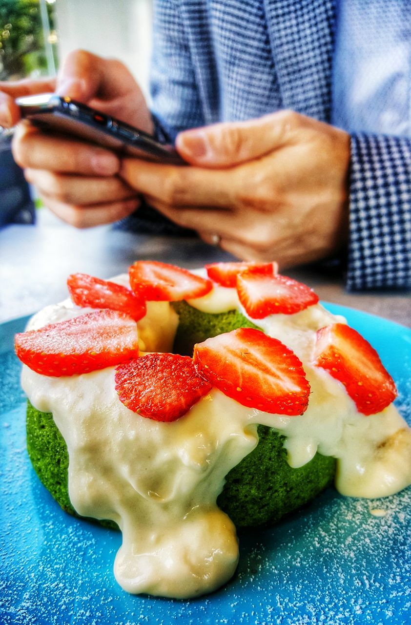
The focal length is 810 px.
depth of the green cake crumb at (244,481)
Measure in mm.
approx. 236 mm
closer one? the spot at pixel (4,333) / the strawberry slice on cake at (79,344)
the strawberry slice on cake at (79,344)
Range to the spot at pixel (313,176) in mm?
approx. 347 mm
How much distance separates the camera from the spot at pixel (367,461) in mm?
approx. 246 mm
